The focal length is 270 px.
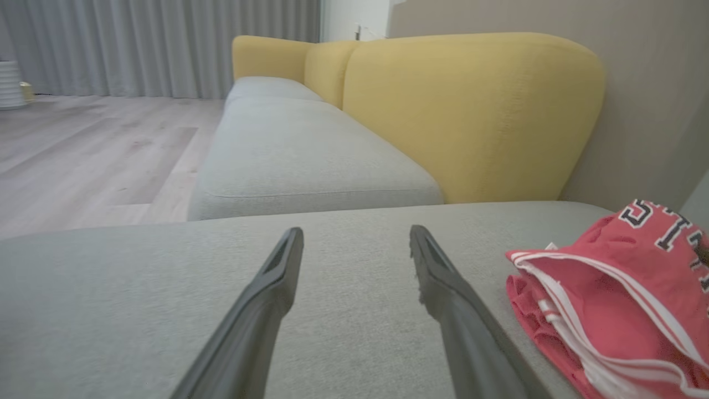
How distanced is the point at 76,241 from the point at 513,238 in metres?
0.539

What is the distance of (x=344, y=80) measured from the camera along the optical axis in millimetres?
1469

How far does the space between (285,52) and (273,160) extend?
2.296 m

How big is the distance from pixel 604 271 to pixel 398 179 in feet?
1.426

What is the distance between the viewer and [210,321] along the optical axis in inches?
8.33

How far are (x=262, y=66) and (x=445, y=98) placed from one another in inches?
90.13

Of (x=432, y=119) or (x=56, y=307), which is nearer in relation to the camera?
(x=56, y=307)

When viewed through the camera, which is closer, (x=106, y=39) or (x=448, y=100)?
(x=448, y=100)

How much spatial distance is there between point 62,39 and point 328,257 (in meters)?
4.088

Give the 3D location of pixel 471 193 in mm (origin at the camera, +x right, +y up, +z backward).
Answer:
(284, 44, -653)

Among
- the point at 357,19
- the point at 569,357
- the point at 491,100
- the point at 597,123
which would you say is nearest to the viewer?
the point at 569,357

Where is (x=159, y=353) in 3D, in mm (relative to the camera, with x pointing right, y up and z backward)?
(-138, -100, -185)

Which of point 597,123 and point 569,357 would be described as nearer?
point 569,357

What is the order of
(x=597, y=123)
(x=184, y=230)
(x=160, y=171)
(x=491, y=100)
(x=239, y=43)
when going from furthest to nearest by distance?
(x=239, y=43) > (x=160, y=171) > (x=597, y=123) > (x=491, y=100) > (x=184, y=230)

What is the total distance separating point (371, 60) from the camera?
1.142 metres

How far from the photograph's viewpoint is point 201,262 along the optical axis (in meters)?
0.271

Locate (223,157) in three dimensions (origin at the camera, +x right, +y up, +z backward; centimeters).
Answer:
(-29.9, 12.3, -61.1)

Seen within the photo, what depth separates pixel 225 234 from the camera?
1.058 ft

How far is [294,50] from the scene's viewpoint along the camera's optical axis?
2414 mm

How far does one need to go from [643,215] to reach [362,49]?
51.73 inches

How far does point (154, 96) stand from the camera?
9.872 feet

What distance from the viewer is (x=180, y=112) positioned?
2.475 meters

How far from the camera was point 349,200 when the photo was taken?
0.562 meters
